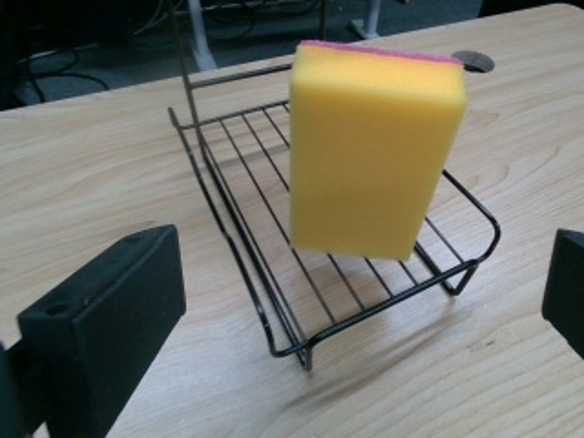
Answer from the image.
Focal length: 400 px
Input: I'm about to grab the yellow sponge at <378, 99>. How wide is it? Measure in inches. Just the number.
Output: 2.6
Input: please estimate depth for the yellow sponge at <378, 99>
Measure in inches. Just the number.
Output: 6.0
